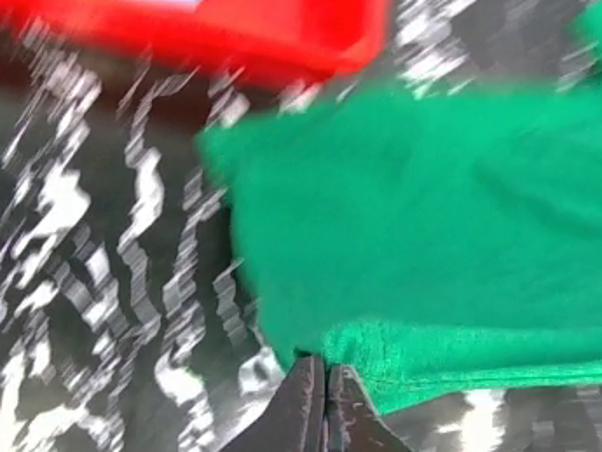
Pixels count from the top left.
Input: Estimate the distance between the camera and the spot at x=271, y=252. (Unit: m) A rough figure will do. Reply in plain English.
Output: Depth: 0.47 m.
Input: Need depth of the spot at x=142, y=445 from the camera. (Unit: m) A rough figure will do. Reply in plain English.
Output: Estimated at 0.42 m.
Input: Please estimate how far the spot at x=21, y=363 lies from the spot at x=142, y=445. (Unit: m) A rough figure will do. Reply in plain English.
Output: Roughly 0.09 m in a straight line.
